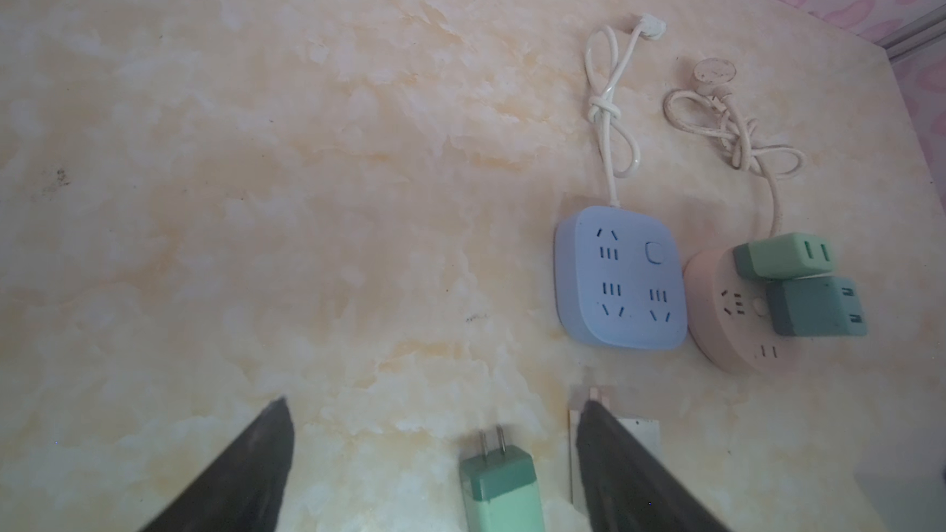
1. Is the green plug seen at (786,257) located right of the jaws in this frame? Return a boolean.
True
2. From the wrist camera's view, toward which side should the teal plug seen at (815,306) be moved to get in line with the gripper?
Left
